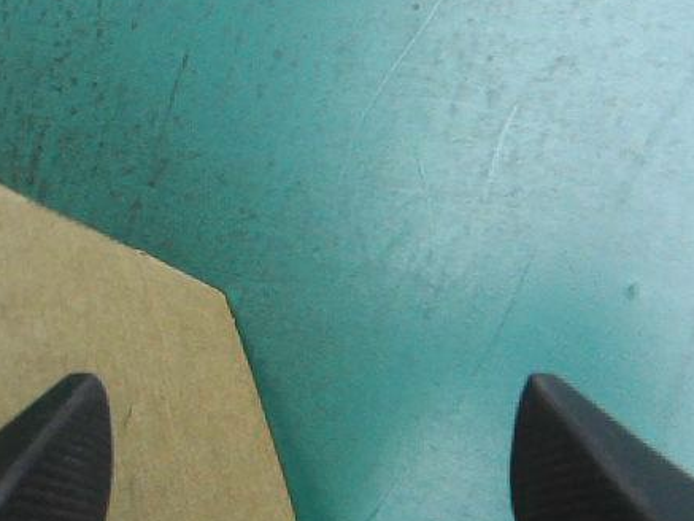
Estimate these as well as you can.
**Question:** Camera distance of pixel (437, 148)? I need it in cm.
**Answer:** About 26.6 cm

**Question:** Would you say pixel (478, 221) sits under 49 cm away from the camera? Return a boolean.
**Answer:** True

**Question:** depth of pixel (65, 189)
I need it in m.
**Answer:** About 0.304 m

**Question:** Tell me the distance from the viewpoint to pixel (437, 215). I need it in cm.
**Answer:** About 26.6 cm

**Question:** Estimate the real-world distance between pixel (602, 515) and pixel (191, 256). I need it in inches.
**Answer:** About 8.6 in

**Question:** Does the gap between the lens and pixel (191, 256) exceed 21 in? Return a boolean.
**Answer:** False

